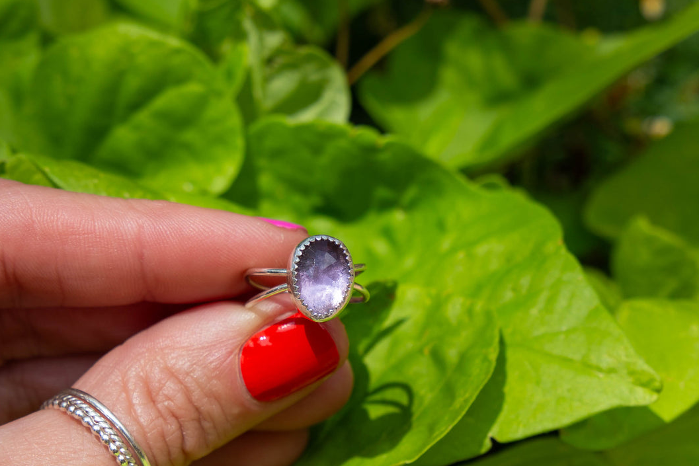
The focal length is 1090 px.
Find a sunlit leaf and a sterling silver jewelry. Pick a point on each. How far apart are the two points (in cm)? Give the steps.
Sunlit leaf: at (136, 110), depth ≈ 23.0 cm
Sterling silver jewelry: at (315, 277), depth ≈ 17.9 cm
Difference in the image plane ≈ 5.2 cm
Depth difference = 23.0 - 17.9 = 5.1 cm
Total distance = √(difference in the image plane² + depth difference²) = √(5.2² + 5.1²) = 7.3 cm
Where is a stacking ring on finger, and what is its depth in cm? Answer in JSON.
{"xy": [110, 440], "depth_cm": 17.5}
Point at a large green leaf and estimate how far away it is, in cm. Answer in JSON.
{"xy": [459, 262], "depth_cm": 21.9}
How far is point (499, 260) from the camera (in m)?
0.21
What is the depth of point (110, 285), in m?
0.20
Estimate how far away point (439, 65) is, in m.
0.29
